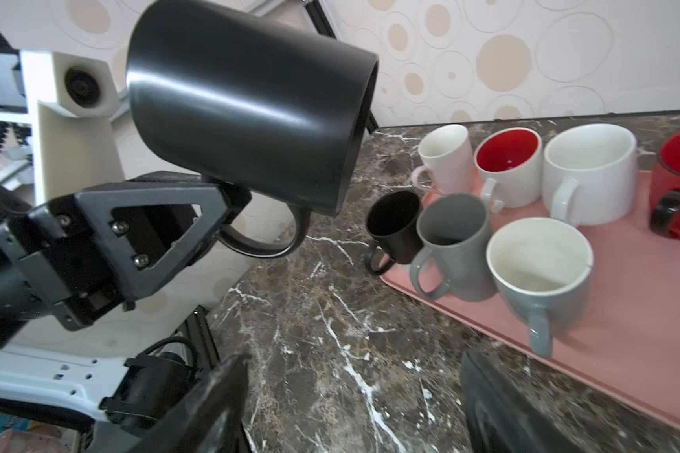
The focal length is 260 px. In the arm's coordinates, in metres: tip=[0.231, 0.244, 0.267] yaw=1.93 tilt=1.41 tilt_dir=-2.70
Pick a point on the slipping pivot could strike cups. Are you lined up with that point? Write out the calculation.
Slipping pivot could strike cups: at (244, 99)
Where the gripper would land if lowered straight down: below the image
Gap right in the image ~ -0.006 m
Gap up in the image ~ 0.067 m
Image right, in the arm's axes = (cos(yaw), sin(yaw)) = (cos(1.93), sin(1.93)) = (-0.352, 0.936)
Image up, in the arm's axes = (-sin(yaw), cos(yaw)) = (-0.936, -0.352)
Move = gap right * image right + gap up * image up = -0.006 * (-0.352, 0.936) + 0.067 * (-0.936, -0.352) = (-0.061, -0.029) m
New position = tip + move = (0.231, 0.244) + (-0.061, -0.029) = (0.170, 0.215) m
Length of the move = sqrt((-0.061)**2 + (-0.029)**2) = 0.068 m
Lined up (within 0.02 m)? 0.068 >= 0.02, so no
